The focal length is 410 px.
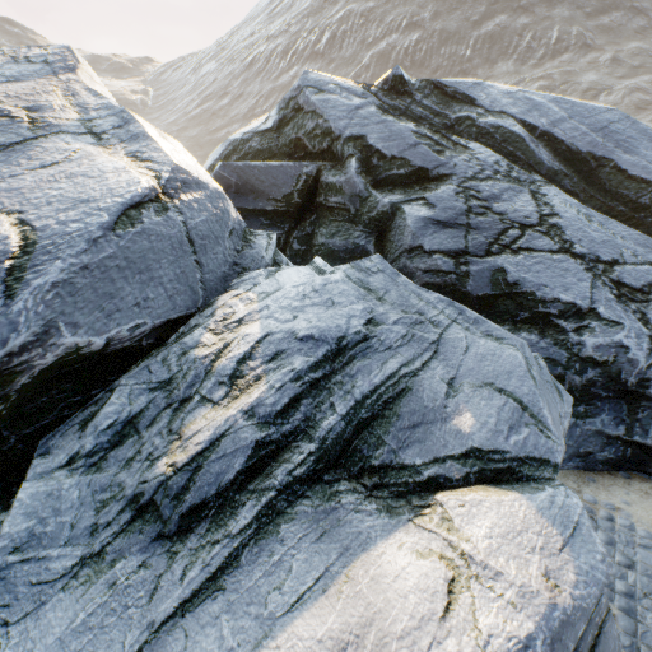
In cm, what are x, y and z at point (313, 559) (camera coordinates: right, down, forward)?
(-10, 208, 382)

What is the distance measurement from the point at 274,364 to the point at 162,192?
3430 millimetres

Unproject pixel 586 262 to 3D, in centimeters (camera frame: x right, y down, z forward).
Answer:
(539, -132, 823)

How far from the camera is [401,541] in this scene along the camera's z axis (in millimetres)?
3876

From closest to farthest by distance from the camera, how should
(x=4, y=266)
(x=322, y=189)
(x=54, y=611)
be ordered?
1. (x=54, y=611)
2. (x=4, y=266)
3. (x=322, y=189)

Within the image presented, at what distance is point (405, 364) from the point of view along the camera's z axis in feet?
17.7

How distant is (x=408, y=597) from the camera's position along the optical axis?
343 centimetres

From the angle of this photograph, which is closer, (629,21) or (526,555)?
(526,555)

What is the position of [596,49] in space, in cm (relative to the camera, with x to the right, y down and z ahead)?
(4183, -4282, 5901)

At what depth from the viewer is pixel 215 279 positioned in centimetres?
675

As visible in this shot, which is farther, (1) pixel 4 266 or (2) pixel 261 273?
(2) pixel 261 273

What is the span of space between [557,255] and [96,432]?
858cm

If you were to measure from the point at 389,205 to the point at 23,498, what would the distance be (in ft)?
26.5

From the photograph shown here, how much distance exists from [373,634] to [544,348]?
5923 mm

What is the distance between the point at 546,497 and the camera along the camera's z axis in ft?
13.2

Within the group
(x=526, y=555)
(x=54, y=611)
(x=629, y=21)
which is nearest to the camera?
(x=526, y=555)

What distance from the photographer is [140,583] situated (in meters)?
3.87

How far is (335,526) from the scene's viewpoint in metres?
4.06

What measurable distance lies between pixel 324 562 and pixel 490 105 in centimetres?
1225

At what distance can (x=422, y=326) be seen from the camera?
5.94 m

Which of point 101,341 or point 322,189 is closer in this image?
point 101,341

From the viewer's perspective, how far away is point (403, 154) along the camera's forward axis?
388 inches

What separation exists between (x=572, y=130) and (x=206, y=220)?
34.9 feet
